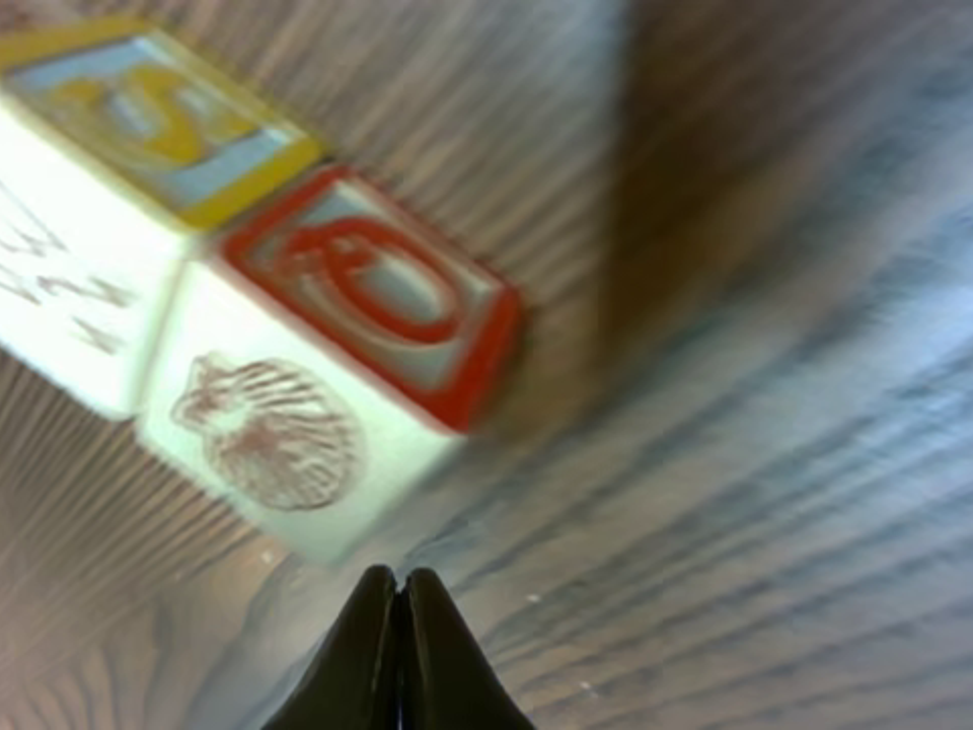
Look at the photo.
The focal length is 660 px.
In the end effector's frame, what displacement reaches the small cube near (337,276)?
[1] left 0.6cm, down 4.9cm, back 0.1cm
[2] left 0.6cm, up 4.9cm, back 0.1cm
[2]
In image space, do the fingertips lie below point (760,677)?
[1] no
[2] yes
[1]
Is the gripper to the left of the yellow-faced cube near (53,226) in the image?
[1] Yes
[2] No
[2]
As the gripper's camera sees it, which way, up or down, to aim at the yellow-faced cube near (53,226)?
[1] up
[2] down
[1]
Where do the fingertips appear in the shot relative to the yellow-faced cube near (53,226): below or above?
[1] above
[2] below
[2]
